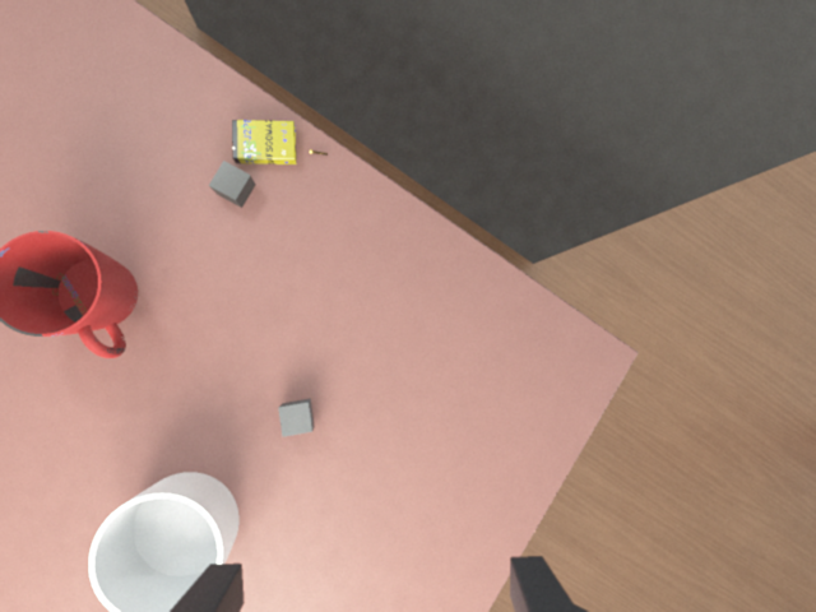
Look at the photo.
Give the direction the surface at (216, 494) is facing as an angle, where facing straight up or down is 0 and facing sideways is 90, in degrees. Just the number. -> 88
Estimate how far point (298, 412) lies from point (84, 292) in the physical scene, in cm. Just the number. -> 23.2
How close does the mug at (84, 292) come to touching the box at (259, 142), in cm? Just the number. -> 14.5
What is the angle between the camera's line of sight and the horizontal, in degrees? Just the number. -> 82
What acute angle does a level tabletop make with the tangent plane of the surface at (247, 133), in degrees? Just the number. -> 0
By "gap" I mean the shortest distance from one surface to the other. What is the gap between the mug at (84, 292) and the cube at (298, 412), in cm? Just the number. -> 14.3
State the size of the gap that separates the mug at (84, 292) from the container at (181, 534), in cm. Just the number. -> 11.7
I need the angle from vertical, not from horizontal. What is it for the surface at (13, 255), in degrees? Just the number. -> 3
